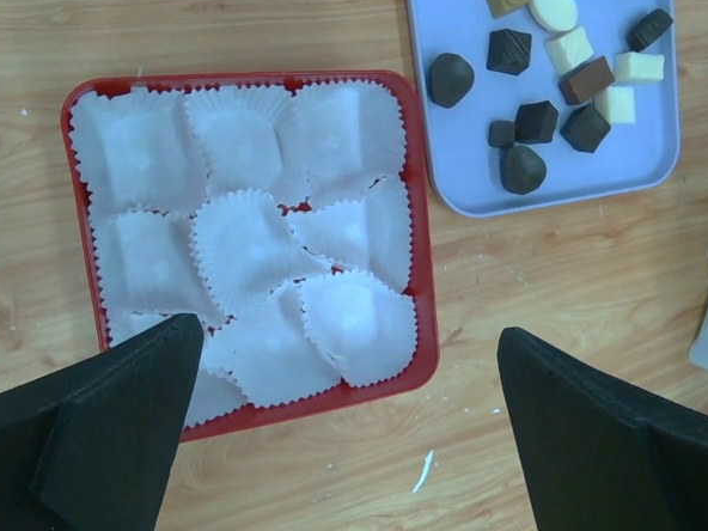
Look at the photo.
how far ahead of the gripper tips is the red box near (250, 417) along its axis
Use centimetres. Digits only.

3.7

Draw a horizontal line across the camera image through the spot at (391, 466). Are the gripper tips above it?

yes

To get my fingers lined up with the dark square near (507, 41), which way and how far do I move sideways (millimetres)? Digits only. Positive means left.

-103

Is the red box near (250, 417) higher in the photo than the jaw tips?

no

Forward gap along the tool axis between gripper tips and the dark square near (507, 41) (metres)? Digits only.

0.263

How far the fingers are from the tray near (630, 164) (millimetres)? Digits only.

356

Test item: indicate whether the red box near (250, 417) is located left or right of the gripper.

left

